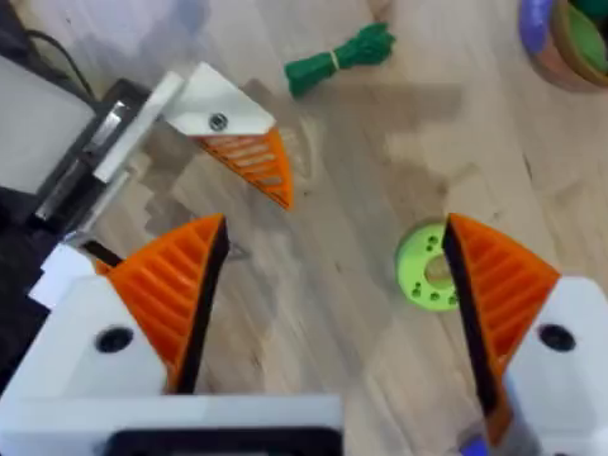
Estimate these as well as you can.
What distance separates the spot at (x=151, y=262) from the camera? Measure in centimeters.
It's about 15.0 cm away.
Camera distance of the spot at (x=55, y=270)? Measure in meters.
Roughly 0.276 m.
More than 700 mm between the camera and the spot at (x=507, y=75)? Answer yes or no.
No.
